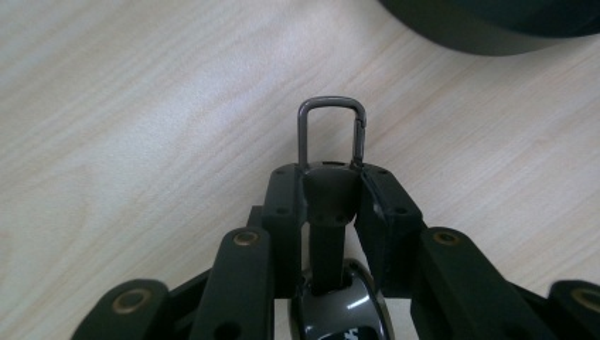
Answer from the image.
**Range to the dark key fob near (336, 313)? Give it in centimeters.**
8.9 centimeters

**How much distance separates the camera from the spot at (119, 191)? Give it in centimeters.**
12.5 centimeters

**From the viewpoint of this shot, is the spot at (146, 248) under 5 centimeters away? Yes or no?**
No

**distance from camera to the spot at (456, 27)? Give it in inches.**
4.4 inches

